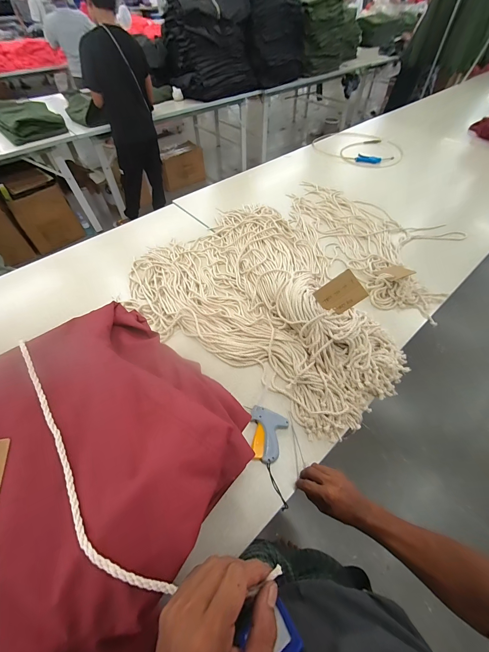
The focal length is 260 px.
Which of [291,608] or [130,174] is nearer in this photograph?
[291,608]

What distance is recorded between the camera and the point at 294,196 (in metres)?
1.288

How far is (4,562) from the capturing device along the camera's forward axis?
9.86 inches

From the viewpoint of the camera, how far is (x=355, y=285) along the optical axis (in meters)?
0.684

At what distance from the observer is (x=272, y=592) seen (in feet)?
0.750

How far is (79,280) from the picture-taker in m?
1.503

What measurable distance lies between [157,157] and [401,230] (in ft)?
6.086

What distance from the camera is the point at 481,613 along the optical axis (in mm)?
325

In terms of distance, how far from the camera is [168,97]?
85.21 inches

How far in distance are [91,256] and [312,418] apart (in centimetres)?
147.6

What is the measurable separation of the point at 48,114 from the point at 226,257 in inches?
68.69

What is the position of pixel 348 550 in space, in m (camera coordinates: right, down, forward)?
(0.431, 0.934, 1.102)

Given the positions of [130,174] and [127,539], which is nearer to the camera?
[127,539]

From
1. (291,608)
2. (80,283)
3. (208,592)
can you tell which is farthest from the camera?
(80,283)

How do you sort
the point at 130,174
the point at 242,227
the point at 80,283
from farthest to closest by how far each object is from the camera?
the point at 130,174, the point at 80,283, the point at 242,227

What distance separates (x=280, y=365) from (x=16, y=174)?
230.0 cm

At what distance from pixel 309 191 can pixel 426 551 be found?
1.361 meters

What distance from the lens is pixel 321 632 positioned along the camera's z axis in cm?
28.7

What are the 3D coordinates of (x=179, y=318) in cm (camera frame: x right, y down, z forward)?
(-20.1, -2.3, 82.2)

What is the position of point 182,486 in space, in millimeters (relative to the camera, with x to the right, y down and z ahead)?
(-67, 175, 289)

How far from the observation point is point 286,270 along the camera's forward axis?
87.9 cm

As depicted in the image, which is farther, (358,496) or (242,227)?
(242,227)

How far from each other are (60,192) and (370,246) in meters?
2.290
